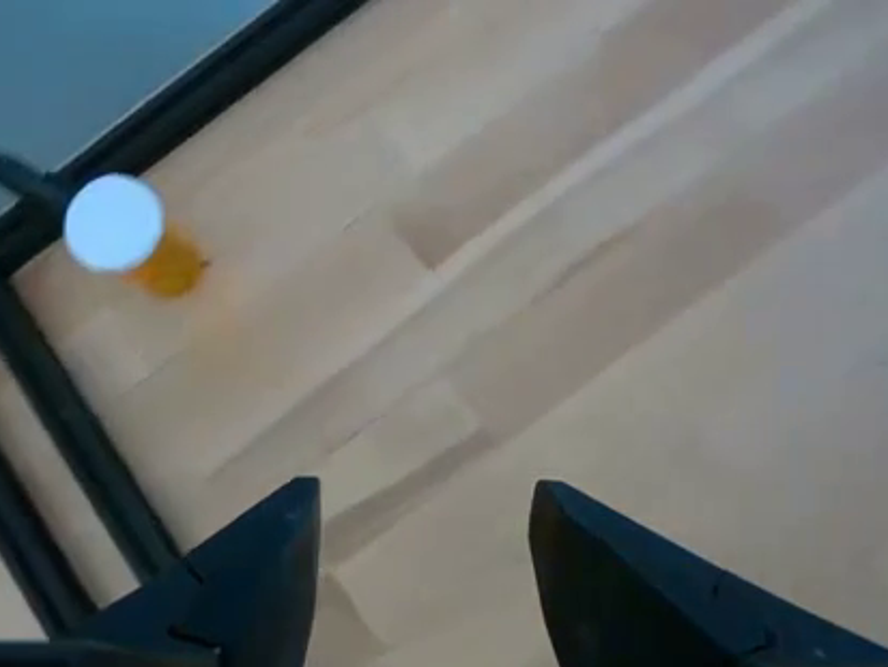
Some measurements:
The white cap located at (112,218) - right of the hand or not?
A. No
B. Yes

A

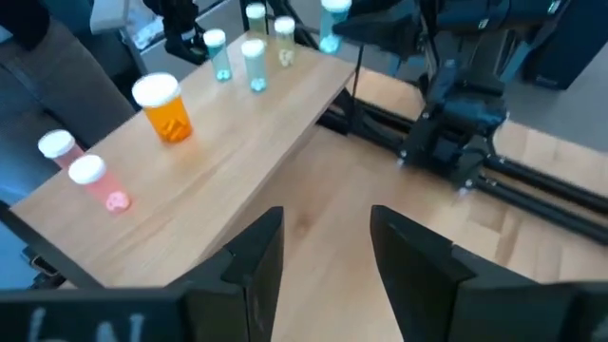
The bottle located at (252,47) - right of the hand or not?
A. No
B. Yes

A

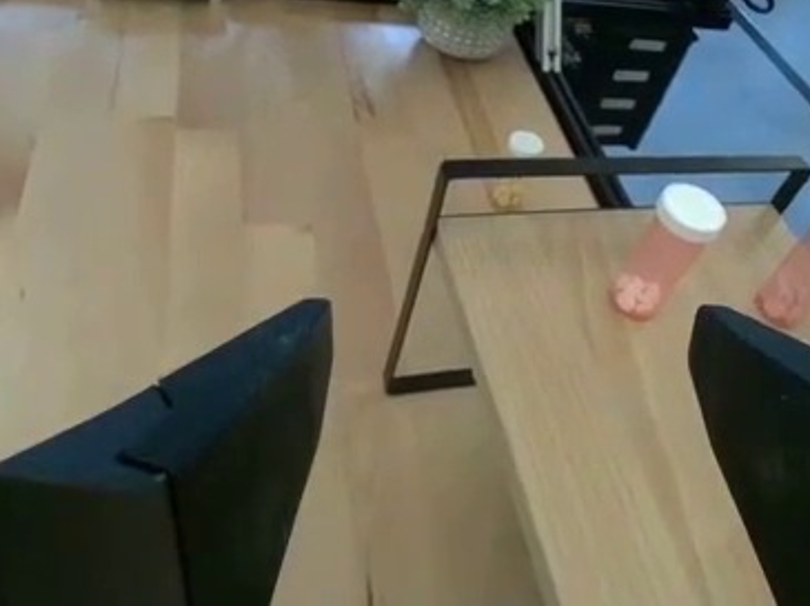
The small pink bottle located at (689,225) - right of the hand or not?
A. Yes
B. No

A

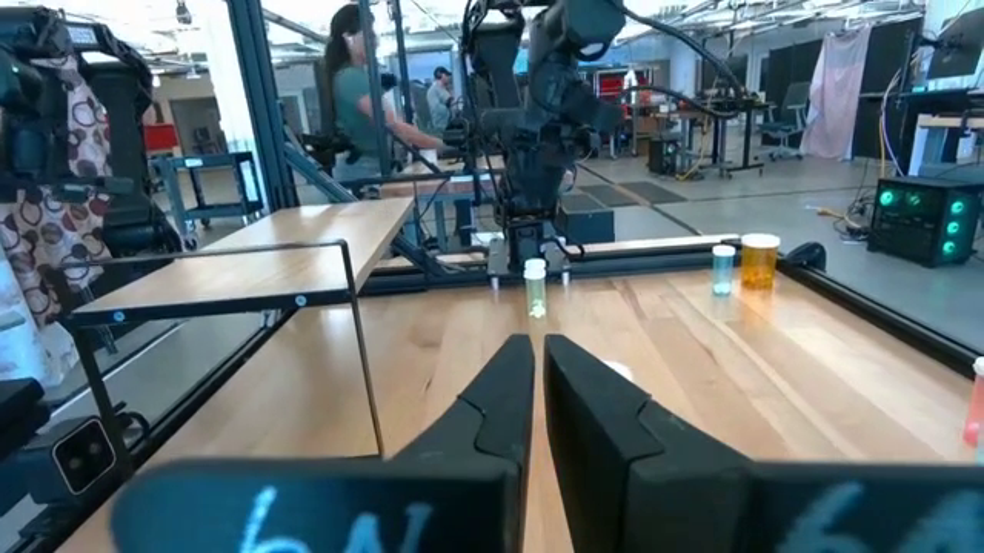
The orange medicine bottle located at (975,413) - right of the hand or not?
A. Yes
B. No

A

